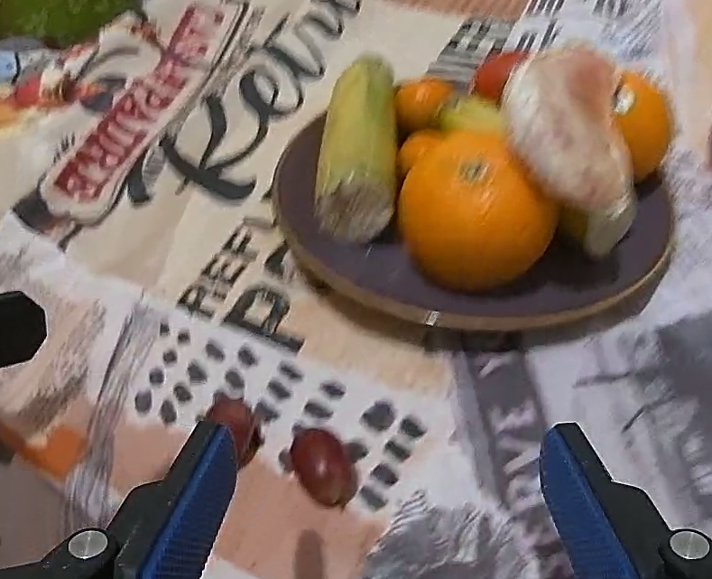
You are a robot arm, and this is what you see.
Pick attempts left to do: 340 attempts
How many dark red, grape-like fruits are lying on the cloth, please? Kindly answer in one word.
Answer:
Two
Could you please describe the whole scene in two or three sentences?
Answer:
A dark plate holding oranges and other fruit and vegetable pieces sits on a cloth printed with lettering and pictures. Two dark red, grape-like fruits lie on the cloth nearer the camera. The black and blue fingers of a gripper reach in from the bottom corners.
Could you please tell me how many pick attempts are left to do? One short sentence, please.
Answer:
There are 340 attempts left to do.
More than 90mm between the camera and the plate seen at (492, 304)?
Answer:
yep
Which one is closer to the lens, the spot at (595, 23) or the spot at (667, 116), in this image?
Answer:
the spot at (667, 116)
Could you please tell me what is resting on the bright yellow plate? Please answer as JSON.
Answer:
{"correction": "The plate is not bright yellow; it is dark, with a lighter rim.", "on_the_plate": "oranges and other fruit and vegetable pieces"}
